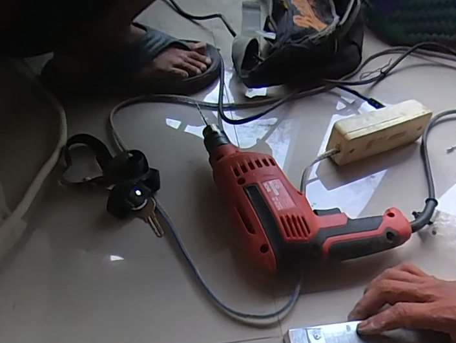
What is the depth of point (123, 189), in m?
0.462
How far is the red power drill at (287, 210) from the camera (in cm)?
47.1
